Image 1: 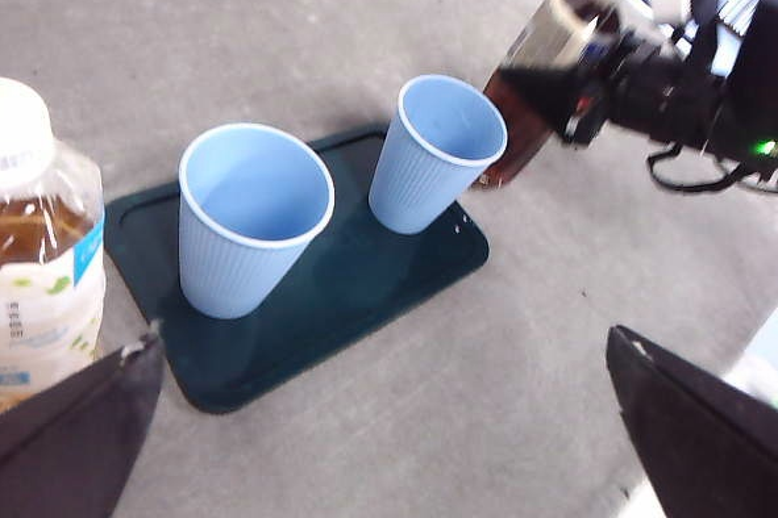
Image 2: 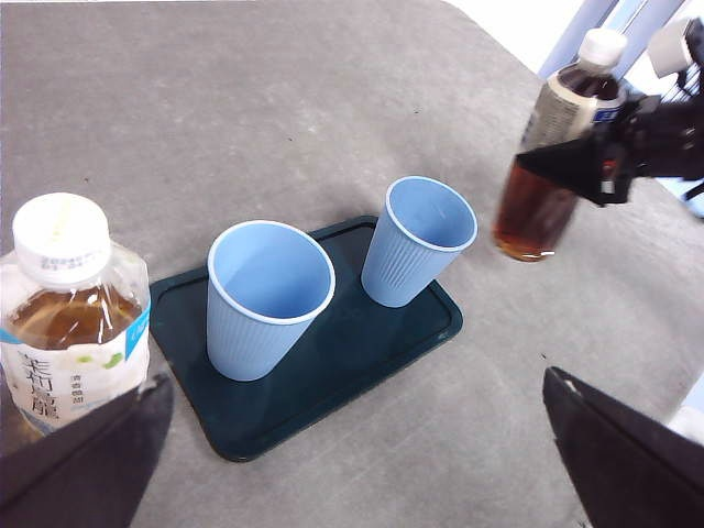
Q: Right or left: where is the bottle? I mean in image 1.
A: right
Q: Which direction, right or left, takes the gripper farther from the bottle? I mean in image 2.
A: right
